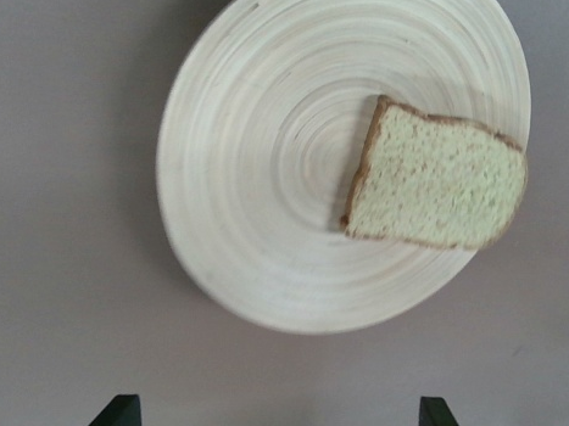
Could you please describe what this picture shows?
A slice of bread lies near the right edge of a round, pale plate on a plain grey surface, with the dark tips of a gripper visible at the bottom of the view.
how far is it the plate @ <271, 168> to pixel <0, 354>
268 mm
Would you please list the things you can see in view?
A slice of bread, a round plate, a grey surface and two dark gripper tips are in view.
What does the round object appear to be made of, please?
It appears to be made of wood or bamboo.
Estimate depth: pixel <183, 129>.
326 mm
